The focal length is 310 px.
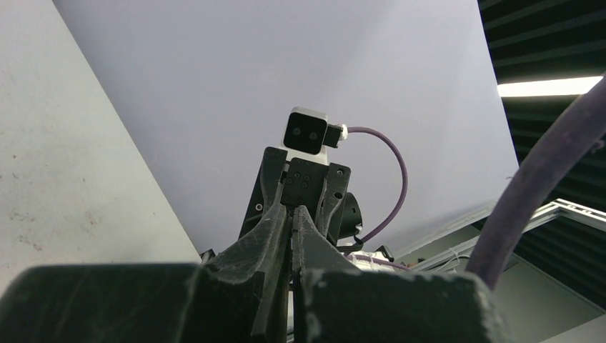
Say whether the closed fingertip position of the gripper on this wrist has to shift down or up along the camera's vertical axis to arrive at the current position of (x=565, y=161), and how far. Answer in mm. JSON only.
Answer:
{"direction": "up", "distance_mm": 20}

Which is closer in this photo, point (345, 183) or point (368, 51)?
point (345, 183)

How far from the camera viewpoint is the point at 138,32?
2.280 feet

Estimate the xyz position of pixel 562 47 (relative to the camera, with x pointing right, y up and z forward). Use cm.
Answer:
(178.8, 87.6, 209.7)

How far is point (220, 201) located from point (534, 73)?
276.6cm

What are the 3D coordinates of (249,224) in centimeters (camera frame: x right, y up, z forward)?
(-4.6, -4.4, 27.8)

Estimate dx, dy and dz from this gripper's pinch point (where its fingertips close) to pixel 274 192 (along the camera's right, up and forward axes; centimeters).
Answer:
(-1.8, 0.2, 11.9)

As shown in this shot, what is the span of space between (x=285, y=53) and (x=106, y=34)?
0.404 m

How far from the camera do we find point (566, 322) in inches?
112.37

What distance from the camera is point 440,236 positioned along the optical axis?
36.38 inches

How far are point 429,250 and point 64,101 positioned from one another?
0.996m

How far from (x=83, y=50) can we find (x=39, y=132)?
34.6cm

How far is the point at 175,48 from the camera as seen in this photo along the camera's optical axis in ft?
2.322

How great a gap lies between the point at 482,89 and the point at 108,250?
0.934 metres

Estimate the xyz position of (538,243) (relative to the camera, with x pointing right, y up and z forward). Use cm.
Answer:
(254.6, -73.1, 328.2)

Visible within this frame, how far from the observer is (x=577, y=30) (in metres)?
1.991

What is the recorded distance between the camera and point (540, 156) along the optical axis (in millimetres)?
67

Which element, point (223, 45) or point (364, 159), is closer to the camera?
point (223, 45)

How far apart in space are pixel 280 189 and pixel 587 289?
13.143ft

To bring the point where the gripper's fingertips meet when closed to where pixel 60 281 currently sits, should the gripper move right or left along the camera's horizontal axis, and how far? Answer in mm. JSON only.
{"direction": "left", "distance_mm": 21}

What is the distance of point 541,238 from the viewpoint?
3247mm

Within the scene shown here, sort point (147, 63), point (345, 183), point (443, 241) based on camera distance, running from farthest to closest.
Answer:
1. point (443, 241)
2. point (147, 63)
3. point (345, 183)

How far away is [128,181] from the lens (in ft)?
2.005

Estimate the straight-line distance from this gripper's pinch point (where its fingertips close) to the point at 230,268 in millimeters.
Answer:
77

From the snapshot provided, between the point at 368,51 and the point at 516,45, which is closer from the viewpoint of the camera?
the point at 368,51

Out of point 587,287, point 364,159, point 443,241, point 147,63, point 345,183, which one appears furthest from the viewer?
point 587,287

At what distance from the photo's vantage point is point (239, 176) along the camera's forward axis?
785 mm
